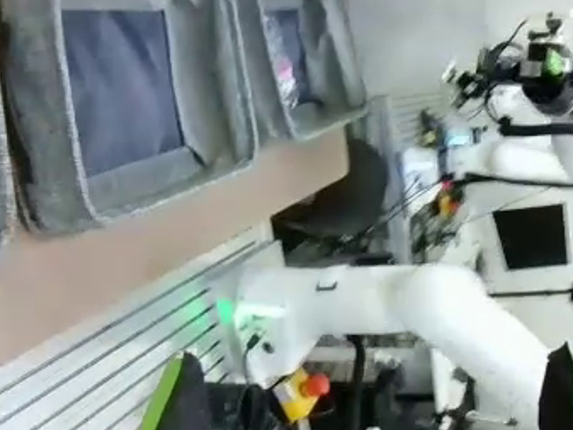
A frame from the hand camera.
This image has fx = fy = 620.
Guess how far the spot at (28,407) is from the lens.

24.7 in.

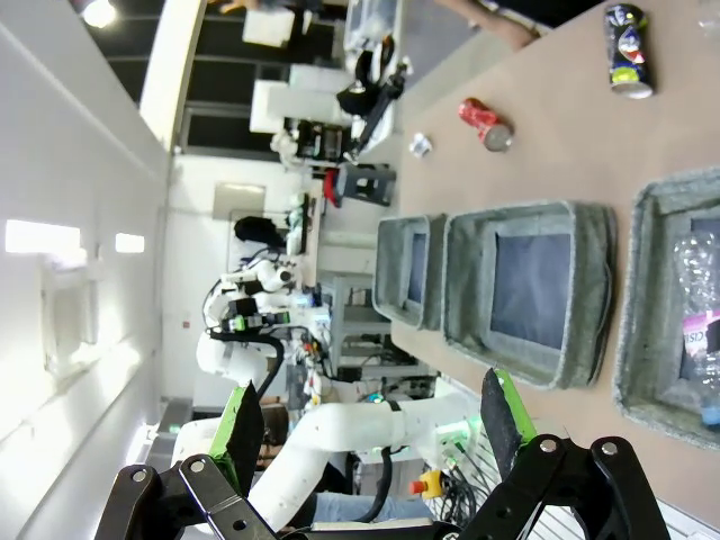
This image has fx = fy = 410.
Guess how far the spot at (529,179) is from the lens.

22.9 in.

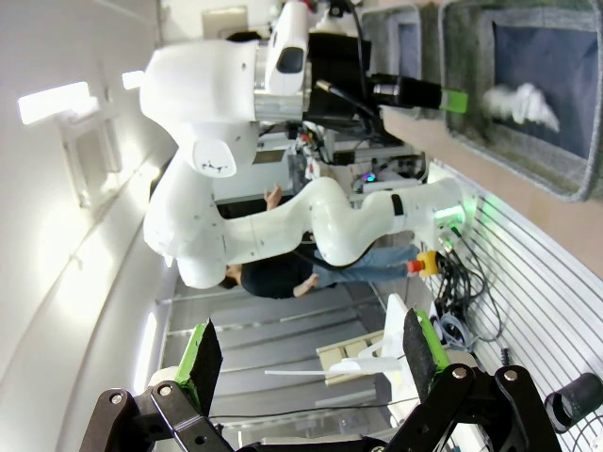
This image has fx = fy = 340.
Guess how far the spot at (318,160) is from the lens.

94.4 in.

